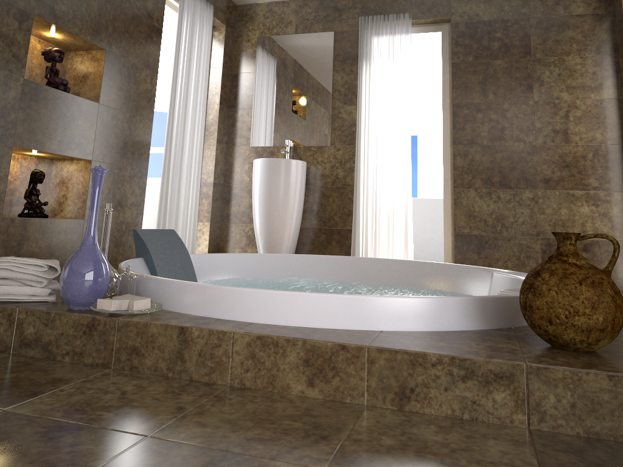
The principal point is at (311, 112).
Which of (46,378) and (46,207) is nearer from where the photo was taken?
(46,378)

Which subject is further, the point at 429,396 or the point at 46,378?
the point at 46,378

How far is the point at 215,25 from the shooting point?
197 inches

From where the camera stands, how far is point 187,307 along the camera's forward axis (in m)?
1.50

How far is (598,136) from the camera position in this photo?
13.3 ft

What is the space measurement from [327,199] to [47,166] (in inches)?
88.4

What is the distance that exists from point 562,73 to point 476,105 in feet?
2.31

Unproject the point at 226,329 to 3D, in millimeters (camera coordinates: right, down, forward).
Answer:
(-211, 536, 1298)

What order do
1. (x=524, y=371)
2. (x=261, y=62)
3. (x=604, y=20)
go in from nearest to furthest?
(x=524, y=371) → (x=604, y=20) → (x=261, y=62)

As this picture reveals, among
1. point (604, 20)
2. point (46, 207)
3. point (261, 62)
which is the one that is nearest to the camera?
point (46, 207)

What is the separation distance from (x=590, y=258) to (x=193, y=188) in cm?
309

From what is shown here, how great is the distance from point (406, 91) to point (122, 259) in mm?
2591

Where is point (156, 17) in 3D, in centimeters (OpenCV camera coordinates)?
(-115, -71, 392)

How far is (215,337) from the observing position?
1297 mm

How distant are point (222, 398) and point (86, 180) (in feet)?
7.73

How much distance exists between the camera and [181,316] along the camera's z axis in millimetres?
1450

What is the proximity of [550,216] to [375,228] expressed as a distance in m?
1.36

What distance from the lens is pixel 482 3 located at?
14.9ft

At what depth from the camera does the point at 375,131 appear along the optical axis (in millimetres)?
4534

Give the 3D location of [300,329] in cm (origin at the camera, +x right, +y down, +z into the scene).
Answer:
(-3, 55, 134)

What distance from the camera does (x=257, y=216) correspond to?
4320 mm

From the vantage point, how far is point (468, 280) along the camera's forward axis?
2642mm

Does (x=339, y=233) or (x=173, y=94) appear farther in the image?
(x=339, y=233)
